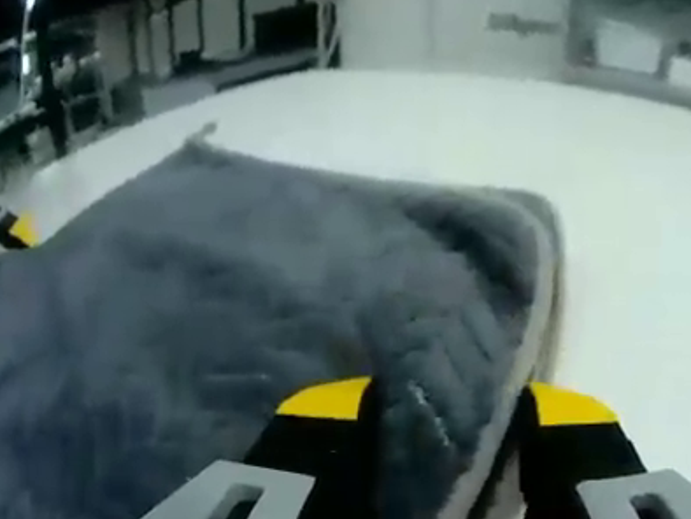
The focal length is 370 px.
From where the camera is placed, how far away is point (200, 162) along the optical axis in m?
0.312

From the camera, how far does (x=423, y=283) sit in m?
0.154

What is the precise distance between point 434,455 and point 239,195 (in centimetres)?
20.3

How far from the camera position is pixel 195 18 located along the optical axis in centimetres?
415.7

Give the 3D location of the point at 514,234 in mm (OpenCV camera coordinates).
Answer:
(76, -11, 155)

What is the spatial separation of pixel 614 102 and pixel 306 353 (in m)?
0.697

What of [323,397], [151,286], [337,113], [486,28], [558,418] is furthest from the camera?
[486,28]

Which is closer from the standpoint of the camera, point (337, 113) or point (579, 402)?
point (579, 402)

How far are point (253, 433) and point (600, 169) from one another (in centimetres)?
32.9

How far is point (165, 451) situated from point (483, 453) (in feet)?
0.339

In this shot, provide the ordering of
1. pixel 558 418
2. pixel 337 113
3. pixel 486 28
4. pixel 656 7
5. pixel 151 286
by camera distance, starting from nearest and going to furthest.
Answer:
pixel 558 418
pixel 151 286
pixel 337 113
pixel 656 7
pixel 486 28

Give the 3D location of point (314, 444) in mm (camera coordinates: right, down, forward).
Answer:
(-9, 42, 78)

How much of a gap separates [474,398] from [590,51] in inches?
90.17

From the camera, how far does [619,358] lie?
0.391 ft

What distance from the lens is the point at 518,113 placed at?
440mm

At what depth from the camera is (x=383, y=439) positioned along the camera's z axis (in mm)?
100

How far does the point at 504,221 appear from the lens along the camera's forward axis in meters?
0.160

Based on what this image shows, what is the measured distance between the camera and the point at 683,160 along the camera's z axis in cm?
26.8

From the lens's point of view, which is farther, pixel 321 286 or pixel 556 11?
pixel 556 11

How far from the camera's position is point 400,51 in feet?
7.651

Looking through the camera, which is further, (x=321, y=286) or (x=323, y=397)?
(x=321, y=286)

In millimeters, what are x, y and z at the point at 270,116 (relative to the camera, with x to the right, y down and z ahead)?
(-122, -212, 536)
